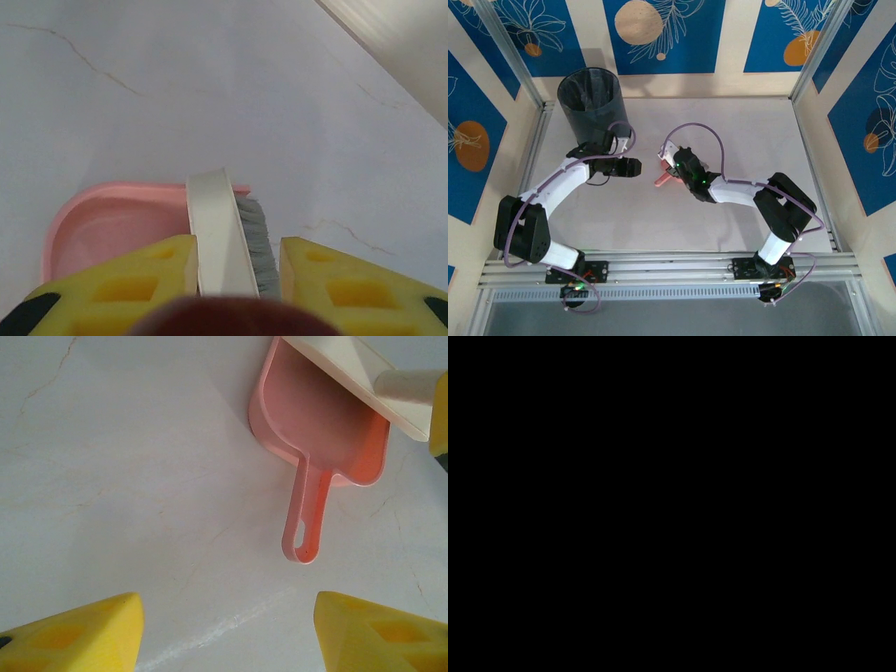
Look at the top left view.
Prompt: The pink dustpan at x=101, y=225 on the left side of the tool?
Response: Yes

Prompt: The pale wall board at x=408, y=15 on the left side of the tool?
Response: No

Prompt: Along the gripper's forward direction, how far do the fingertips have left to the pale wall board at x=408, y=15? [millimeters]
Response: 363 mm along the approach axis.

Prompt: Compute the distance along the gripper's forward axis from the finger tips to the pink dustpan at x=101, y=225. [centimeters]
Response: 8.2 cm from the fingertips.

